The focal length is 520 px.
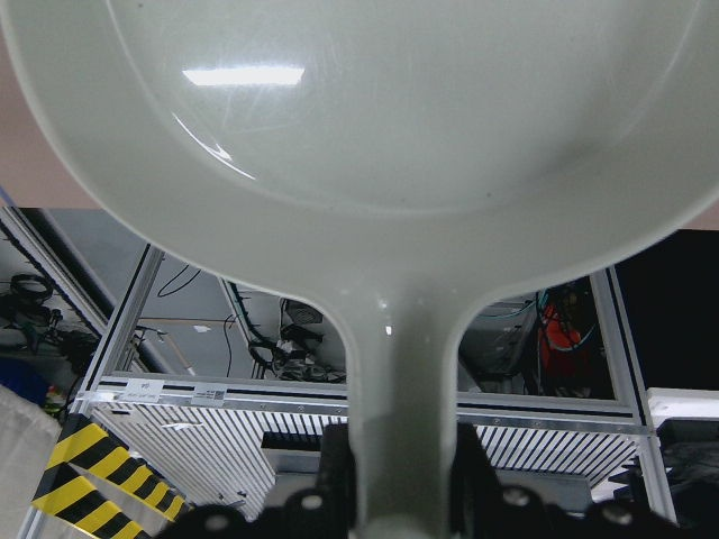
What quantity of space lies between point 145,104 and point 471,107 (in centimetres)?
11.5

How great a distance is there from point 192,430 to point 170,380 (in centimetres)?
15.0

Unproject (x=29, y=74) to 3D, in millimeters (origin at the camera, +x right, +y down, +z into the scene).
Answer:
(-91, -53, 142)

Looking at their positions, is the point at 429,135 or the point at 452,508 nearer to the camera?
the point at 452,508

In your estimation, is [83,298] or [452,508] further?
[83,298]

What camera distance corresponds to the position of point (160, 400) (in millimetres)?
1067

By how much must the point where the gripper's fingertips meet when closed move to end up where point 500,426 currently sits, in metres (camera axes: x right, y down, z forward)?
(0.255, 0.244, 0.845)

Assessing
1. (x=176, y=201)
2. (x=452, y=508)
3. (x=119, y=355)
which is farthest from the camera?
(x=119, y=355)

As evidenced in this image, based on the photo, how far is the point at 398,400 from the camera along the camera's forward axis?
0.465 ft

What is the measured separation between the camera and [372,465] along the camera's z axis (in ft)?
0.447

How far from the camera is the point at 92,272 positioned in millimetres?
2074

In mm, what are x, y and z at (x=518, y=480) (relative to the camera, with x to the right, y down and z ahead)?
(361, 486, 1205)

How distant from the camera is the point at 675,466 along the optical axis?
1.146 meters

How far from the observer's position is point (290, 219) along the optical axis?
0.617 ft

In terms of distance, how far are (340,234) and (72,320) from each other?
232.8 cm

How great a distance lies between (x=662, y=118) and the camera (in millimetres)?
167

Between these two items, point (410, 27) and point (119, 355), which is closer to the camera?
point (410, 27)

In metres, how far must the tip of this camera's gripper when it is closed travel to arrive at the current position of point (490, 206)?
0.096

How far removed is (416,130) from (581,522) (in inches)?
5.43

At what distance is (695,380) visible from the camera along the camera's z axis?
40.79 inches

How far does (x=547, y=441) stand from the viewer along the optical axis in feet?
3.459

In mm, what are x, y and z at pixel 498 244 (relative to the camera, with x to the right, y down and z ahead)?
(44, -8, 171)

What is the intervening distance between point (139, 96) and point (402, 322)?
120 millimetres

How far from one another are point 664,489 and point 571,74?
105.7cm

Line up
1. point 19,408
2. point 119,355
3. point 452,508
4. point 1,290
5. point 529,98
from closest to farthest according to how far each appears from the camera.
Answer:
point 452,508
point 529,98
point 119,355
point 19,408
point 1,290

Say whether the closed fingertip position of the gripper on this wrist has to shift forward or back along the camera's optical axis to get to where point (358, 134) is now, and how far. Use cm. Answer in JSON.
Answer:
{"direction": "forward", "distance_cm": 3.7}

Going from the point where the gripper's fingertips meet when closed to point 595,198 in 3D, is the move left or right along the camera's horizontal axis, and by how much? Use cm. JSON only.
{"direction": "right", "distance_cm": 6.3}
